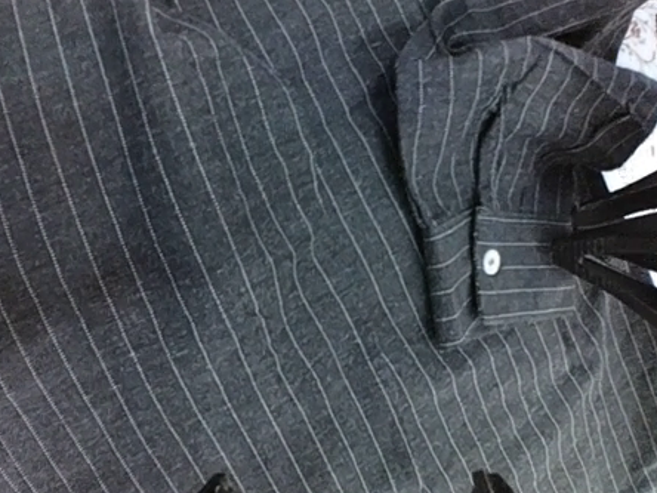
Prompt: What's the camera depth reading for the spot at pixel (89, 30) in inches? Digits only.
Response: 5.6

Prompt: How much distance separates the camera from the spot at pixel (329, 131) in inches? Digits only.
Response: 7.7

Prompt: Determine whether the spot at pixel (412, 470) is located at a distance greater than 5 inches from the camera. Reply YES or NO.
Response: YES

